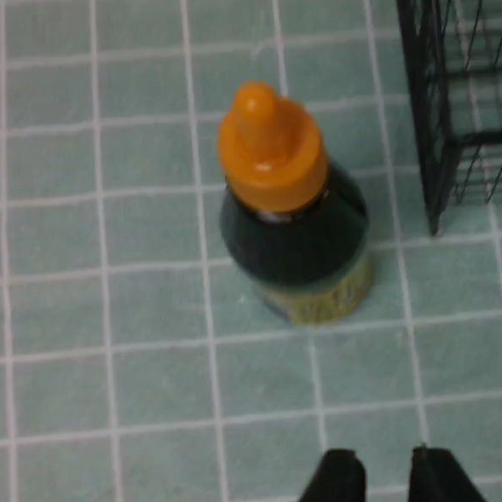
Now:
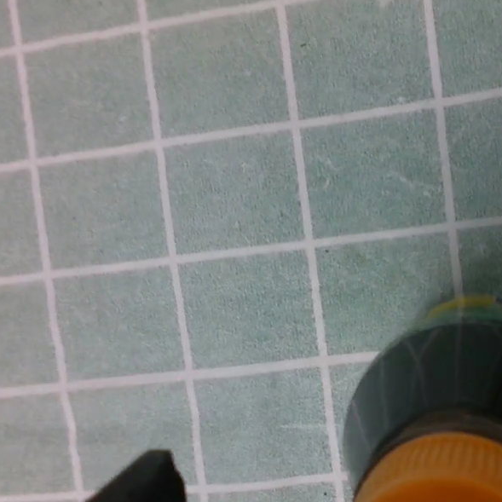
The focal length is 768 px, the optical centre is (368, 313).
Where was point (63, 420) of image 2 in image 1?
[2, 305]
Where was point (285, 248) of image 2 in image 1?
[183, 187]
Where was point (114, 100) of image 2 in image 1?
[72, 92]
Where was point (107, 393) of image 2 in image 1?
[41, 284]
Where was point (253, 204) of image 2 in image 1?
[163, 159]
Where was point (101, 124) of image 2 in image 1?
[60, 105]
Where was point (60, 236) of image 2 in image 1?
[19, 176]
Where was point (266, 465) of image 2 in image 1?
[157, 334]
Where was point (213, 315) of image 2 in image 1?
[128, 230]
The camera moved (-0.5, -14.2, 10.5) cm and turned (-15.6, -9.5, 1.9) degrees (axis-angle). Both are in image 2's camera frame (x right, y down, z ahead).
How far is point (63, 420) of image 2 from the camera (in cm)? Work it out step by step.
Same point in image 1: (2, 305)
Lens distortion: small
With the camera's turn undone = (2, 305) rotated by (15.6, 9.5, -1.9) degrees = (135, 107)
Disparity in y = 107 - 420 = -313 px
Pixels from centre = 107 - 313 = -206 px
Depth = (focal length * move down - pixels from centre * move ahead) / disparity = (768 * (-14.2) - (-206) * 10.5) / (-313) = (-10905.6 - (-2163)) / (-313) = -8742.6 / (-313) = 27.9 cm
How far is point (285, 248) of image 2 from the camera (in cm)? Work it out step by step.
Same point in image 1: (183, 187)
Lens distortion: small
With the camera's turn undone = (183, 187) rotated by (15.6, 9.5, -1.9) degrees = (297, -33)
Disparity in y = -33 - 248 = -281 px
Pixels from centre = -33 - 313 = -346 px
Depth = (focal length * move down - pixels from centre * move ahead) / disparity = (768 * (-14.2) - (-346) * 10.5) / (-281) = (-10905.6 - (-3633)) / (-281) = -7272.6 / (-281) = 25.9 cm
